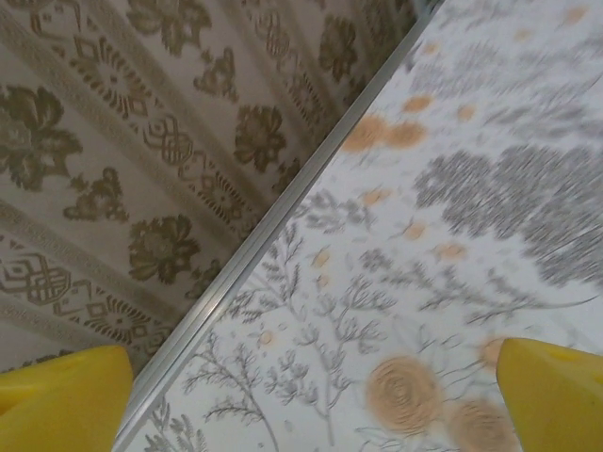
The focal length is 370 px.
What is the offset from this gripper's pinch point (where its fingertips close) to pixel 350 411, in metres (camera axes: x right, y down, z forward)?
(0.023, 0.069, 0.110)

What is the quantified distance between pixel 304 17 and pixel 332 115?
10.8 centimetres

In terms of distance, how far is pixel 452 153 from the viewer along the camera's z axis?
0.28 m

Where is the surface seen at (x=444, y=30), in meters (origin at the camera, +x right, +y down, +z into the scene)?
(0.142, -0.200, 0.371)

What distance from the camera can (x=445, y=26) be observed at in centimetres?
37.3

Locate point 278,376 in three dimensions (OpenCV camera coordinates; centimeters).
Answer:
(-1.7, 9.5, 23.3)

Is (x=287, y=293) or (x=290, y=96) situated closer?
(x=287, y=293)

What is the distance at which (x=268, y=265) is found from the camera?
0.29 metres

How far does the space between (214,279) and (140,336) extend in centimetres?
8.5

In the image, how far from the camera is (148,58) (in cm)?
26.7

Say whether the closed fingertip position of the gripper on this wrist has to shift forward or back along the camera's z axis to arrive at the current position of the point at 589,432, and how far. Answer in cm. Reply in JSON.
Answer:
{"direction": "back", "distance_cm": 2.9}

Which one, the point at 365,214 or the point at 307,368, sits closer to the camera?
the point at 307,368

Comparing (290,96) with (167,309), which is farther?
(290,96)

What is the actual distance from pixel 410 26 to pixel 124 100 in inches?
15.40

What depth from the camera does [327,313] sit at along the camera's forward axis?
244 millimetres

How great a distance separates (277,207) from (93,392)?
0.903 feet

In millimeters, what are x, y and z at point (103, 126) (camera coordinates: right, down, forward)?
(-144, -71, 259)

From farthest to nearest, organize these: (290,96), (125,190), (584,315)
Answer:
1. (290,96)
2. (125,190)
3. (584,315)

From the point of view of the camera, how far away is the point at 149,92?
0.903ft

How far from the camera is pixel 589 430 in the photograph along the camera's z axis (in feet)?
0.21

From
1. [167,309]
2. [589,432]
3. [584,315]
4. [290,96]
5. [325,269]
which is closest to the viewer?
[589,432]

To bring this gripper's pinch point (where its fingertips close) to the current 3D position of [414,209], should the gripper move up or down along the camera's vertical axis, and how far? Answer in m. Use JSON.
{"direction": "up", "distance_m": 0.047}

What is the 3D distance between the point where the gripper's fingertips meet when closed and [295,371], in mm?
148

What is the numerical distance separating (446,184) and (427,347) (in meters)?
0.12

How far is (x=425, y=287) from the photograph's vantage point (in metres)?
0.23

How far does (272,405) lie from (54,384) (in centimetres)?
17.4

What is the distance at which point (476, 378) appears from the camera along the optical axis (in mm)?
187
